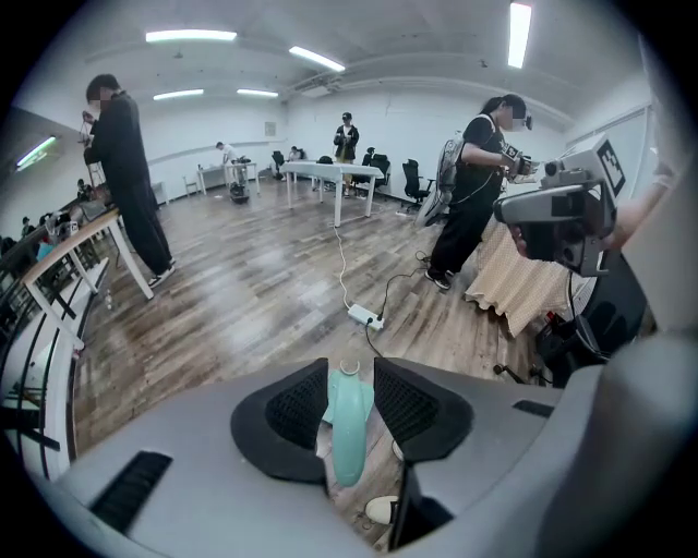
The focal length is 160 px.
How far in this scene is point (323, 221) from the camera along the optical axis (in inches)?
89.58

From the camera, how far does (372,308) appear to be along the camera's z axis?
1103 mm

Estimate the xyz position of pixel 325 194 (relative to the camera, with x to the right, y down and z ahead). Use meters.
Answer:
(-0.623, -2.018, 3.717)

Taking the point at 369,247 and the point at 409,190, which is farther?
the point at 409,190

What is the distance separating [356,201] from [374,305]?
9.754 feet

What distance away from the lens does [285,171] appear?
2.23 m

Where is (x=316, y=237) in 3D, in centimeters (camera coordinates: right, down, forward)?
(-39.9, -47.3, 185.8)

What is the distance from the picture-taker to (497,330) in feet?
3.35

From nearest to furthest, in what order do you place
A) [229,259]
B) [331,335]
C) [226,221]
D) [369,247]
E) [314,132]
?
[331,335]
[229,259]
[369,247]
[226,221]
[314,132]

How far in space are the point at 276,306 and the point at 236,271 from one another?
58.8 cm

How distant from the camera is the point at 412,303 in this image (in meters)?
1.18

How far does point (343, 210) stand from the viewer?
2754mm

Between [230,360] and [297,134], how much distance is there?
23.730ft

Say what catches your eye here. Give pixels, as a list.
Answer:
- mint handle (347,436)

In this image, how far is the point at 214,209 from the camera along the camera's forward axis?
254.7 centimetres

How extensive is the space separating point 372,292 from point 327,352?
57.2cm

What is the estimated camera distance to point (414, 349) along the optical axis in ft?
2.91

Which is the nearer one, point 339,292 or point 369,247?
point 339,292
